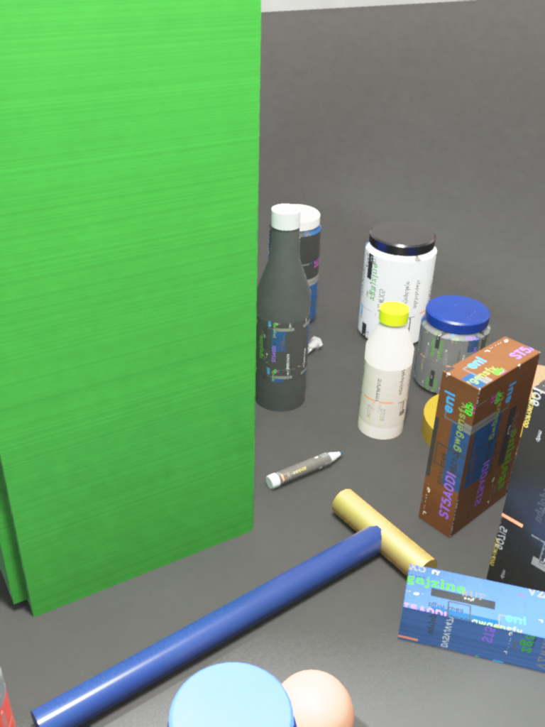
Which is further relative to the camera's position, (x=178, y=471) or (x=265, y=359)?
(x=265, y=359)

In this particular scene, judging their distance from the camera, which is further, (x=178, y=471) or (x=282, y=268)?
(x=282, y=268)

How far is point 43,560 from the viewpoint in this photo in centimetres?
60.1

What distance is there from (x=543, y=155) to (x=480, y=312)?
3.432ft

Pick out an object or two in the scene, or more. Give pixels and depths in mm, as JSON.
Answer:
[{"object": "hammer", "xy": [237, 615], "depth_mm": 602}, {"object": "box", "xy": [476, 433], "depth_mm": 655}]

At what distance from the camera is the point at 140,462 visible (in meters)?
0.60

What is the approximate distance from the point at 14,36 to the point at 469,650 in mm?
530

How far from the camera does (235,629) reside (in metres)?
0.60

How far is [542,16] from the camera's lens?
3.77m

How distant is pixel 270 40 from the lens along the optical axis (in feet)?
9.80

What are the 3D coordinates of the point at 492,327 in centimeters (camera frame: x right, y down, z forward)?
(30.4, -4.9, 105.9)

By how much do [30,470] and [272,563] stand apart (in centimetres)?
23.7

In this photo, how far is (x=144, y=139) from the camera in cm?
48.1

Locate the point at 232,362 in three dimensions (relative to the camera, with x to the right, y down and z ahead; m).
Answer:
(-0.032, -0.001, 0.605)

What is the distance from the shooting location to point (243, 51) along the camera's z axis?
0.49 meters

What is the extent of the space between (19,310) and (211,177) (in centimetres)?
15.4

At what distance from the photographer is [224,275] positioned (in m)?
0.56

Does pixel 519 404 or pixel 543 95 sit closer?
pixel 519 404
